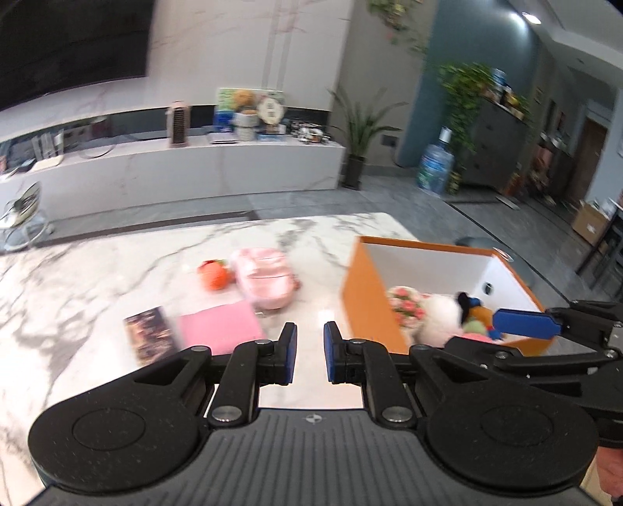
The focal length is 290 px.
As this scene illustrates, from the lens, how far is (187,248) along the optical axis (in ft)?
1.658

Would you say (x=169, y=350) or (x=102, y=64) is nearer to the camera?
(x=169, y=350)

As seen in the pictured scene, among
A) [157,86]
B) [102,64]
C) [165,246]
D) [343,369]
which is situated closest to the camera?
[343,369]

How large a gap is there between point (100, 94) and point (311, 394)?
5.691 feet

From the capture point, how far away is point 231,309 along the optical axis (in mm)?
379

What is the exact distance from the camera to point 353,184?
1.951 m

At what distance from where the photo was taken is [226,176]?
1.495m

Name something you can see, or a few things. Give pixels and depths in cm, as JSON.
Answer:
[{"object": "pink pouch", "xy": [264, 277], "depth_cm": 42.1}, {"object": "dark booklet", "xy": [150, 334], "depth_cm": 31.5}, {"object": "marble table", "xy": [78, 291], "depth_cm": 36.0}, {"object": "orange plush fruit", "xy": [213, 274], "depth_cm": 41.8}, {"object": "orange box", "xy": [365, 288], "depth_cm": 37.7}, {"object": "white plush toy", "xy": [439, 315], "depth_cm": 37.2}]

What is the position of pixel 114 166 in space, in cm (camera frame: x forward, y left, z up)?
(114.5, 99.8, 46.9)

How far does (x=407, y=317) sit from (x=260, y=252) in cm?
25.2

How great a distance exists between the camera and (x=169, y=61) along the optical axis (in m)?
1.155

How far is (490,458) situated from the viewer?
4.1 centimetres

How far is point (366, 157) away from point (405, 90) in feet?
2.142

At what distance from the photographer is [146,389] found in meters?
0.062

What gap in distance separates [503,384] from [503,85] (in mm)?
3380

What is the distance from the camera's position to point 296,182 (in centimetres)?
172.4

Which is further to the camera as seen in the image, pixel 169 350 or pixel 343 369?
pixel 169 350

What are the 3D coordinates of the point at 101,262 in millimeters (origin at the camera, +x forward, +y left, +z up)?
(425, 386, -5)
